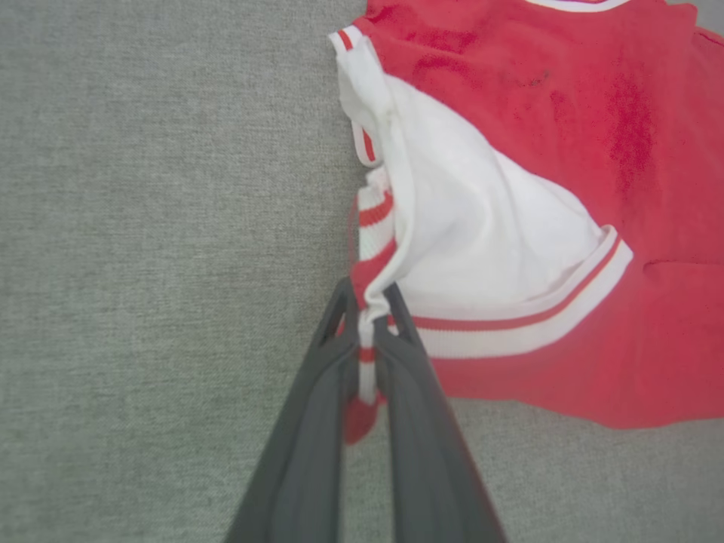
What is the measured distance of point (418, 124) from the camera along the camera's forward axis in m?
0.124

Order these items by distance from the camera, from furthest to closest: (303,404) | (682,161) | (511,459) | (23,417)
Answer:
(682,161) > (511,459) > (23,417) > (303,404)

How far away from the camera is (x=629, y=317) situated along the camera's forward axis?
16.8 centimetres

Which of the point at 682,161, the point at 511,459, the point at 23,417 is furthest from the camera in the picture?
the point at 682,161

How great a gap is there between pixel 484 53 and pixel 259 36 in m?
0.114

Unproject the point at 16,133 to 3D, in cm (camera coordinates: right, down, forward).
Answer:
(-13.9, -5.5, 14.9)

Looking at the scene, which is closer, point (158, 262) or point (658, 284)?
point (158, 262)

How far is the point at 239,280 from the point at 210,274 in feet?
0.036

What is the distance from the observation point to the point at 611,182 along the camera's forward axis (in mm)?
188

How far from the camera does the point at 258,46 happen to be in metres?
0.174

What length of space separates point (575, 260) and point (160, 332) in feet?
0.539

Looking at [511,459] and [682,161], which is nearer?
[511,459]

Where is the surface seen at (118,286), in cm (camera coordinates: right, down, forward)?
(-9.1, 0.5, 14.3)

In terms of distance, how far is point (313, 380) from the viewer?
72mm

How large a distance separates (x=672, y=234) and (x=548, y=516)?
0.517 ft

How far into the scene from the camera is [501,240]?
0.413 feet

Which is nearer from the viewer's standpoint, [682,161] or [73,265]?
[73,265]

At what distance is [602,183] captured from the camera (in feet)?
0.614

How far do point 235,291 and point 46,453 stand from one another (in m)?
0.082

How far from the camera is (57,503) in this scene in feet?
0.420

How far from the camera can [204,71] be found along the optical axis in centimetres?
16.7

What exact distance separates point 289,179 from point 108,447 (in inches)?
4.70

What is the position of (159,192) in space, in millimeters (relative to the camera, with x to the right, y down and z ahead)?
(-81, -32, 152)
